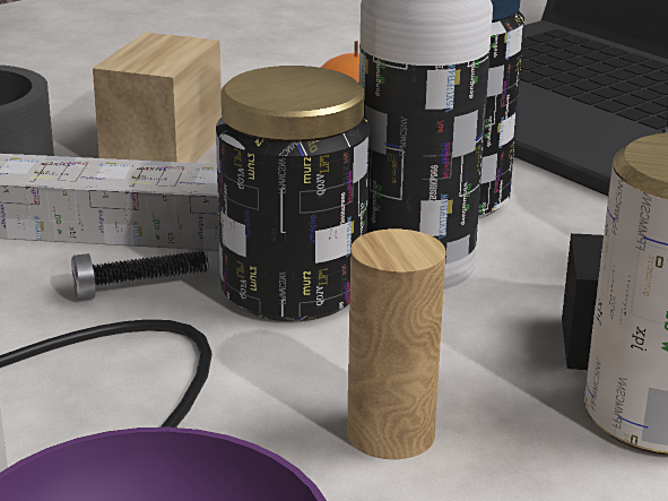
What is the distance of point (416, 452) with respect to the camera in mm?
539

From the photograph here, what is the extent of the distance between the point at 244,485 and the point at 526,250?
0.921 ft

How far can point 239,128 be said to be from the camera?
0.599 m

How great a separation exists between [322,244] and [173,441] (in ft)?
0.511

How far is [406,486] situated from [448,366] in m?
0.094

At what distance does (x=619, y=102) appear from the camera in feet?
2.902

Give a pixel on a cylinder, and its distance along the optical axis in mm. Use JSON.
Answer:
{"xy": [395, 342], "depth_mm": 511}

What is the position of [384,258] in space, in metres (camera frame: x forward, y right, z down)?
(0.507, 0.020, 0.003)

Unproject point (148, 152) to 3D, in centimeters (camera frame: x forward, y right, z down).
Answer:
(78.9, -11.4, -6.0)

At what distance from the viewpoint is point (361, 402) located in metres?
0.531

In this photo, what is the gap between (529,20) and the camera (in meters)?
1.096

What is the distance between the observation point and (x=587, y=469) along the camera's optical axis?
533 millimetres

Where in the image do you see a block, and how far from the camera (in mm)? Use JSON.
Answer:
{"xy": [158, 98], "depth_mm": 771}

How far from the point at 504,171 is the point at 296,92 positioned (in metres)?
0.175

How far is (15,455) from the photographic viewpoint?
53.6 centimetres

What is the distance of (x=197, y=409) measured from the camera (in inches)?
22.35

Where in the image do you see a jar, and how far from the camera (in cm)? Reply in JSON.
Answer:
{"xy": [291, 189], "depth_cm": 59.9}
